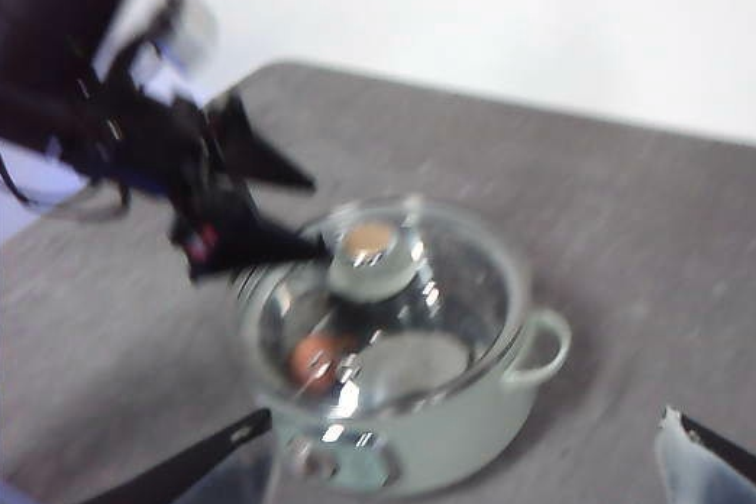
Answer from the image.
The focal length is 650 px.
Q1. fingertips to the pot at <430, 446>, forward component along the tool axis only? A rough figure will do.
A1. 29 cm

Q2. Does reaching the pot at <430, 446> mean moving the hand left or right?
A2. left

